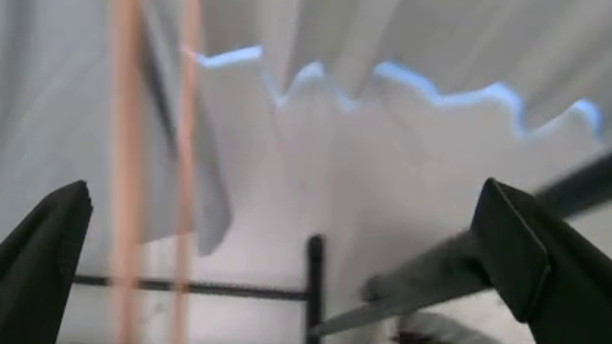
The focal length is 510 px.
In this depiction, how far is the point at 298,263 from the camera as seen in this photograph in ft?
3.618

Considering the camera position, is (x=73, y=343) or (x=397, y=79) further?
(x=397, y=79)

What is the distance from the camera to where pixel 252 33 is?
3.908 ft

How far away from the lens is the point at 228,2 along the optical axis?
106.1 cm

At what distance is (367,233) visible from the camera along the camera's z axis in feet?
3.783

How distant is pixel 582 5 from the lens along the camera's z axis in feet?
3.310

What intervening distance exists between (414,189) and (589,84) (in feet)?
1.360

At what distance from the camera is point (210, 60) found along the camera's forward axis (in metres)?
1.236

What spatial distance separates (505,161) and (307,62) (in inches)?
20.93

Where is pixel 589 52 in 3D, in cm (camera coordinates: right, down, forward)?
(55.2, -23.3, 108.6)

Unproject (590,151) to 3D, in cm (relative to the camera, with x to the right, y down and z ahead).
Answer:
(68.9, -4.7, 133.0)

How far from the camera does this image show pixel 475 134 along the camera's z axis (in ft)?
4.241

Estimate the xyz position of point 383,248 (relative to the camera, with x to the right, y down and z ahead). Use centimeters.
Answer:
(16.7, 17.1, 114.5)

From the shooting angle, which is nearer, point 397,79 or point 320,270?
point 320,270

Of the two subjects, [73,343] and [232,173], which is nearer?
[73,343]

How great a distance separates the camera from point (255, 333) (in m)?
1.039

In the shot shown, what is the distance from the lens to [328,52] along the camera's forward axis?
114.8 cm

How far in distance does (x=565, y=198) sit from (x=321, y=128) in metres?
0.980

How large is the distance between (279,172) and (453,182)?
40.9cm

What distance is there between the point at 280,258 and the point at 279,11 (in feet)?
1.665

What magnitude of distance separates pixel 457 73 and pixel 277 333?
2.319 ft
